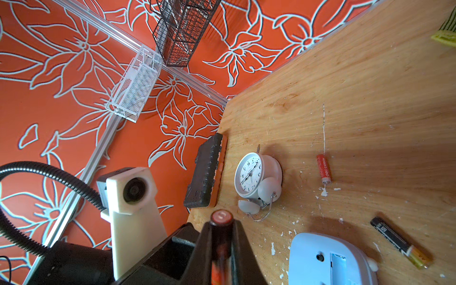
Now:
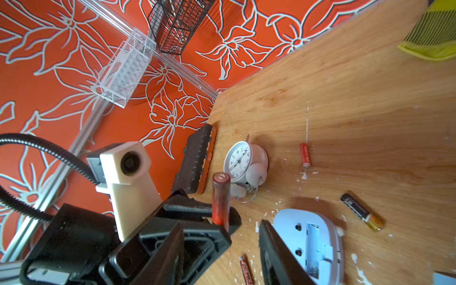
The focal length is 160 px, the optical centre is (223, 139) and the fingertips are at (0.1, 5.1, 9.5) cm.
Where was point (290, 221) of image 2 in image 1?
[310, 249]
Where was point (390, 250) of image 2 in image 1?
out of view
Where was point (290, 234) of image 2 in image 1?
[311, 266]
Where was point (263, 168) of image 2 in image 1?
[277, 182]
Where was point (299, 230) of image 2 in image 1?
[321, 261]
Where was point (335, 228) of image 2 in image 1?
[367, 262]
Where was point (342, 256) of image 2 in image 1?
out of view
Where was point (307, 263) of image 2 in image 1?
out of view
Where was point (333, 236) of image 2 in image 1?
[365, 272]
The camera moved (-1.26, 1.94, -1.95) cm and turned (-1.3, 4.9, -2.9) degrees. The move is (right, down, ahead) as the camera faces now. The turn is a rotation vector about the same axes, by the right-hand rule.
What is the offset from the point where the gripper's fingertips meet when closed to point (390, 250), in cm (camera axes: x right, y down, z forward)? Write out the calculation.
Same point in image 1: out of view, so can't triangulate
Depth ≈ 18.4 cm
Right of the camera ≈ 19.3 cm
Down from the camera ≈ 12.0 cm
From the fingertips = (right, down, depth) - fingertips = (19.3, 12.0, 18.4) - (0.1, 5.1, 9.5) = (19.2, 6.9, 8.9) cm
Between the fingers? no
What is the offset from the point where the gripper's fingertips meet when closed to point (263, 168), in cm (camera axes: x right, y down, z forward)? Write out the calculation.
Same point in image 1: (277, 182)
Lens distortion: small
With the camera's turn undone = (277, 182) rotated by (1.3, -4.9, 2.9) degrees = (260, 179)
Parallax in y = 179 - 168 = 11 px
Pixels from centre = 179 - 139 = 40 px
Depth = (focal length × move down - pixels from centre × move ahead) / parallax = (160 × 1.94 - 40 × (-1.95)) / 11 = (310.4 - (-78)) / 11 = 388.4 / 11 = 35.3 cm
Right of the camera ≈ 9.0 cm
Down from the camera ≈ 6.0 cm
From the fingertips = (right, down, depth) - fingertips = (9.0, 6.0, 35.3) - (0.1, 5.1, 9.5) = (8.9, 0.9, 25.8) cm
Between the fingers? no
